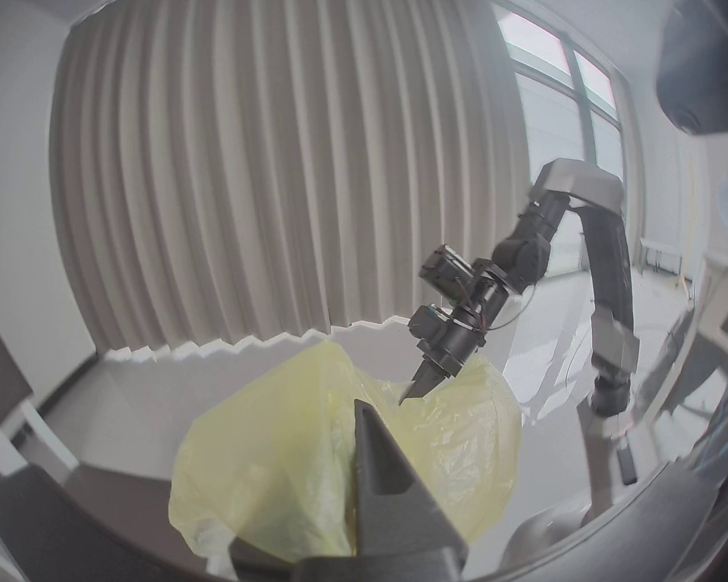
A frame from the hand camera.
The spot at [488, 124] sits 117cm from the camera.
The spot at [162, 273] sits 112cm from the camera.
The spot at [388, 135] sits 118cm from the camera.
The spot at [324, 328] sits 147cm from the camera.
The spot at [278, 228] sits 119cm from the camera.
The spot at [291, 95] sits 94cm from the camera.
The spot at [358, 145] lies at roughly 116cm from the camera.
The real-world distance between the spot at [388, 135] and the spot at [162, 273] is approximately 162cm.
